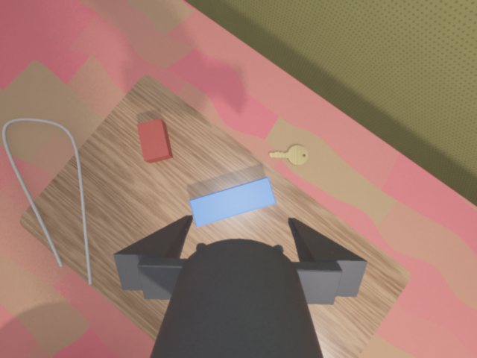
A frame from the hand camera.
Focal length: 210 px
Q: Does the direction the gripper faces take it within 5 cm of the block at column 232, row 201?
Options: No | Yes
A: Yes
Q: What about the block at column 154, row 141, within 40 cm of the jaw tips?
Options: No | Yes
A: Yes
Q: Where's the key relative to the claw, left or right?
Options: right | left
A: right
